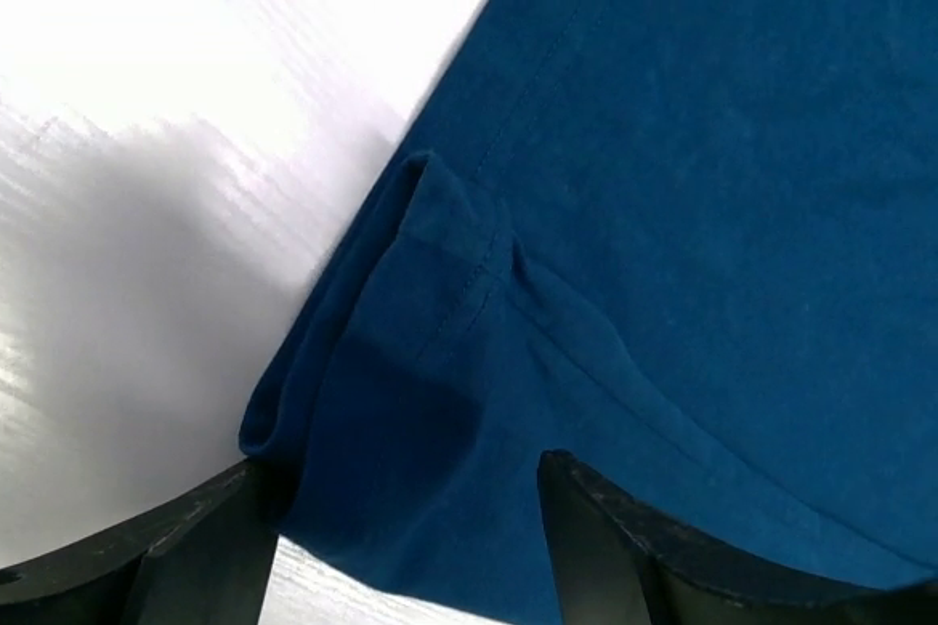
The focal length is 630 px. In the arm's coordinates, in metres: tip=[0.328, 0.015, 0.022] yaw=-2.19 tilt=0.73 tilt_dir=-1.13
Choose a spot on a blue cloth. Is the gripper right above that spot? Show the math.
Blue cloth: at (640, 249)
Spot straight below the gripper: (400, 457)
Gap right in the image ≈ 0.074 m
Gap up in the image ≈ 0.048 m
Image right, in the arm's axes = (cos(yaw), sin(yaw)) = (cos(-2.19), sin(-2.19)) = (-0.580, -0.814)
Image up, in the arm's axes = (-sin(yaw), cos(yaw)) = (0.814, -0.580)
Move = gap right × image right + gap up × image up = 0.074 × (-0.580, -0.814) + 0.048 × (0.814, -0.580) = (-0.004, -0.088) m
New position = tip + move = (0.328, 0.015) + (-0.004, -0.088) = (0.324, -0.073) m
Length of the move = √((-0.004)² + (-0.088)²) = 0.088 m
Lined up (within 0.02 m)? 0.088 ≥ 0.02, so no
